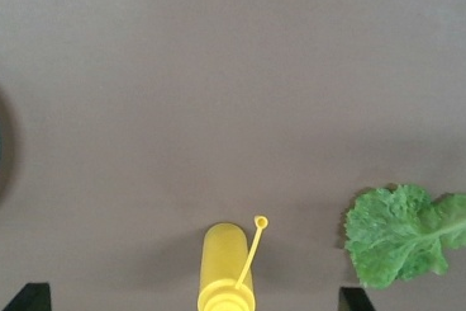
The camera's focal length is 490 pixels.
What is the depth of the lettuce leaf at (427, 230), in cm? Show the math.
Real size ≈ 9.8 cm
Opposite edges: (421, 187), (433, 272)
Apparent size = √((433 − 421)² + (272 − 187)²) = 86 px
Depth = focal length × real size / apparent size = 490 × 9.8 / 86 = 55.8 cm
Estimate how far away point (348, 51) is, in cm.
51.8
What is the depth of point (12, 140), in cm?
51.7
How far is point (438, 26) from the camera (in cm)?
51.8
